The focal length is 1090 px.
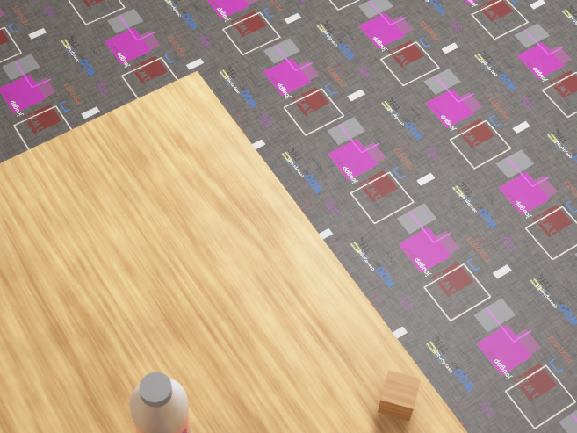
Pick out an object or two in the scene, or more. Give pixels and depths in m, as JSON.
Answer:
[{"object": "cube", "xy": [399, 395], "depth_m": 1.117}, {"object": "bottle", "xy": [160, 407], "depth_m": 1.017}]

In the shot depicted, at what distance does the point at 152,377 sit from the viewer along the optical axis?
1.01 meters

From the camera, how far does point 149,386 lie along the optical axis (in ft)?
3.31

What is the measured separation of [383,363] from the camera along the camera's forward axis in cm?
117.4

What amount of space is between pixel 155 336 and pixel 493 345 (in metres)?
1.01

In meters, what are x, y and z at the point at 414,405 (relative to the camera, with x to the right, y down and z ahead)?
(0.129, 0.193, 1.112)

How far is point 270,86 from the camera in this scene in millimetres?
2336

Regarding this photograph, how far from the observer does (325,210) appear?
2.18 m

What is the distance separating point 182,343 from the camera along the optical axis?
1179 mm

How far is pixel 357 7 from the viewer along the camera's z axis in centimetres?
246.0

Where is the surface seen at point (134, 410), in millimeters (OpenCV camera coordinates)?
(-146, 184, 1032)

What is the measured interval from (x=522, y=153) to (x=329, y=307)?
117.2 centimetres

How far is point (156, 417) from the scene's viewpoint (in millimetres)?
1022
